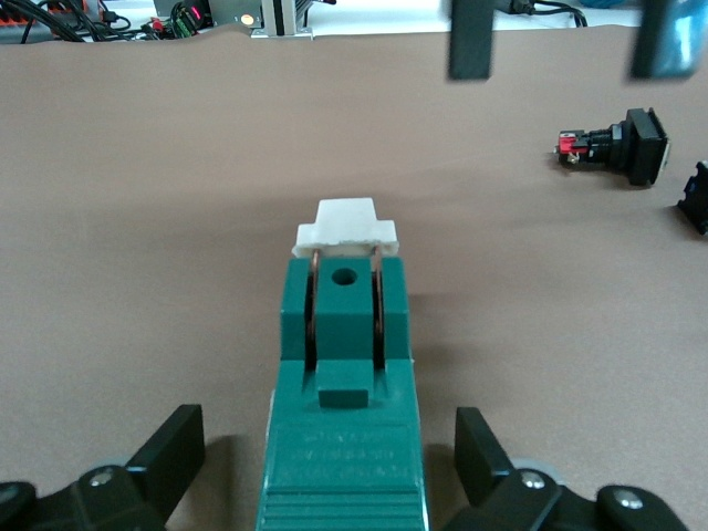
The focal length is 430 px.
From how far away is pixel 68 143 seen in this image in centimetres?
33.8

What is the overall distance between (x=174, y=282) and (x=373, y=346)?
4.83 inches

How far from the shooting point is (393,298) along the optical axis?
0.458 feet

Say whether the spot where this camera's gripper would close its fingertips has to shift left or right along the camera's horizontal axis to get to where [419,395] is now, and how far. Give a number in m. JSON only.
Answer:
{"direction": "right", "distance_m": 0.034}

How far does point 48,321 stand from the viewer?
19.5 centimetres

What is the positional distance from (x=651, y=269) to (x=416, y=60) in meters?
0.382

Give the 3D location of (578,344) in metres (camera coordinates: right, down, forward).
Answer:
(0.094, 0.032, 0.182)

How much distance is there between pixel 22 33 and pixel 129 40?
13.2cm

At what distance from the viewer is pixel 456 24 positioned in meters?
0.163

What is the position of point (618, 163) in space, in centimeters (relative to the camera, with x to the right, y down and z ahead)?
(17.5, -7.2, 28.4)

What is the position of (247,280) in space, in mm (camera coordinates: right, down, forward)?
(-55, 5, 215)

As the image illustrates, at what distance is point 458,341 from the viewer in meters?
0.185

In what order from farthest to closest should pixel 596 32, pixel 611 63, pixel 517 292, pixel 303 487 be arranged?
pixel 596 32 > pixel 611 63 > pixel 517 292 > pixel 303 487

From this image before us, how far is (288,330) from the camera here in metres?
0.137

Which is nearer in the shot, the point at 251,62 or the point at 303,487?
the point at 303,487

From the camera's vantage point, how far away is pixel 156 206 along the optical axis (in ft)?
0.876

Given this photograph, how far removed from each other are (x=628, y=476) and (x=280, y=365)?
0.396 ft

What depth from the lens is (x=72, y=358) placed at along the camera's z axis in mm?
179

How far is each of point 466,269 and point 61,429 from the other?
18.6 cm

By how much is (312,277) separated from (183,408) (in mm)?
62

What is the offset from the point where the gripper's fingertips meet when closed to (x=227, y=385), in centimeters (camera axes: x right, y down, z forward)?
(-4.1, -1.7, 0.5)

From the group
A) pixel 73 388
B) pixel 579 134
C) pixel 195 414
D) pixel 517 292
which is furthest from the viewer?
pixel 579 134

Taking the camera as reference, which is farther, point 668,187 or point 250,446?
point 668,187

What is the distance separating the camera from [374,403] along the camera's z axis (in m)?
0.128

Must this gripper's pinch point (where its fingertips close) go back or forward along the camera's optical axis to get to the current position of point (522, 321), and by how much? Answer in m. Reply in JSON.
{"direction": "forward", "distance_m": 0.029}

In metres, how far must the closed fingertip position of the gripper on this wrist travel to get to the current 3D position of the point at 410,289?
0.079

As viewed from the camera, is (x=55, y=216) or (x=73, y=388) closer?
(x=73, y=388)
